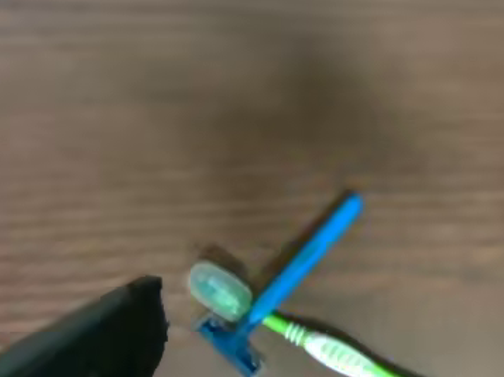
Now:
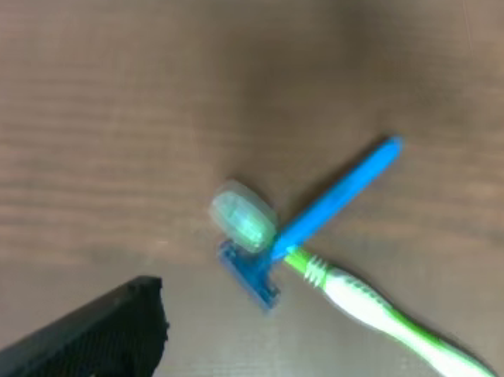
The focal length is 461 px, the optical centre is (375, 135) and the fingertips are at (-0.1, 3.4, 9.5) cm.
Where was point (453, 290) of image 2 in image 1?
[432, 333]
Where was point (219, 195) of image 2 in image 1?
[193, 269]
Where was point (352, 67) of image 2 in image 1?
[308, 132]
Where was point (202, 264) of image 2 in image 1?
[183, 340]
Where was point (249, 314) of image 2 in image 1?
out of view
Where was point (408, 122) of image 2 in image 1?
[367, 177]
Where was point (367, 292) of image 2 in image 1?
[348, 351]
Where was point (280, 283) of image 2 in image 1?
[260, 345]
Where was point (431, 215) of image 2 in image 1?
[399, 261]
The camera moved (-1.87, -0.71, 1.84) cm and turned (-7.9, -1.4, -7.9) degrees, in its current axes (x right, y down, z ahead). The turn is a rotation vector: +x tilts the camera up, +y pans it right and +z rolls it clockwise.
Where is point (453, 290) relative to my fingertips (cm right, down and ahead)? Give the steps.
Same point in image 1: (432, 333)
Lens distortion: small
With the camera's turn undone = (432, 333) rotated by (7.9, 1.4, 7.9) degrees = (418, 268)
Shift in x = 418 - 453 = -35 px
Pixels from centre = 418 - 375 = 43 px
Depth = (focal length * move right - pixels from centre * move ahead) / shift = (461 * (-1.87) - 43 * 1.84) / (-35) = (-862.07 - 79.12) / (-35) = -941.19 / (-35) = 26.9 cm
Right of the camera = (x - centre x) * depth / focal length = (453 - 375) * 26.9 / 461 = 4.6 cm
Down from the camera = (y - centre y) * depth / focal length = (290 - 135) * 26.9 / 461 = 9.0 cm
From the fingertips = (right, down, depth) - fingertips = (4.6, 9.0, 26.9) - (-0.1, 3.4, 9.5) = (4.7, 5.6, 17.4) cm
Is that point where the fingertips would close? no
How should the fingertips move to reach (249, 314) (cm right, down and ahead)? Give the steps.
Same point in image 1: out of view, so can't triangulate
Depth by eye ~ 24.7 cm
Right of the camera = (x - centre x) * depth / focal length = (249 - 375) * 24.7 / 461 = -6.8 cm
Down from the camera = (y - centre y) * depth / focal length = (314 - 135) * 24.7 / 461 = 9.6 cm
From the fingertips = (right, down, depth) - fingertips = (-6.8, 9.6, 24.7) - (-0.1, 3.4, 9.5) = (-6.7, 6.2, 15.2) cm
Is that point where the fingertips would close? no
